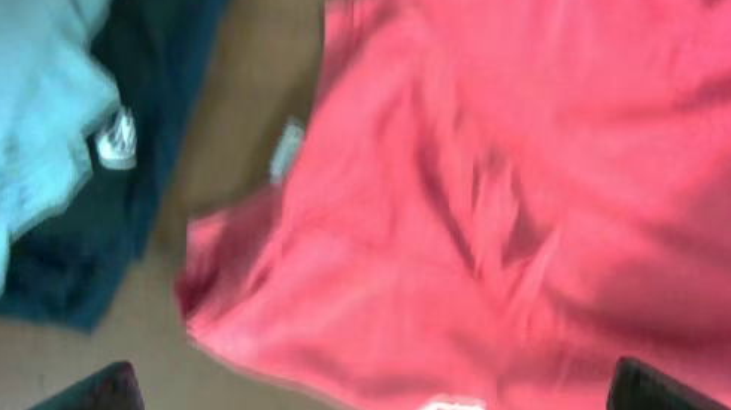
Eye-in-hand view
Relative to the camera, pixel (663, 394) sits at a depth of 77 millimetres.
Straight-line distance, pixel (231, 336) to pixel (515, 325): 175 millimetres.
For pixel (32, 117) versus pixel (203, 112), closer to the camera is pixel (32, 117).
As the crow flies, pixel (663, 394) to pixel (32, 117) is 258 millimetres.
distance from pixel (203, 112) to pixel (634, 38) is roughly 291 millimetres
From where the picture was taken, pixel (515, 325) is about 306 millimetres away.
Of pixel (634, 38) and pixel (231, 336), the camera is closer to pixel (231, 336).
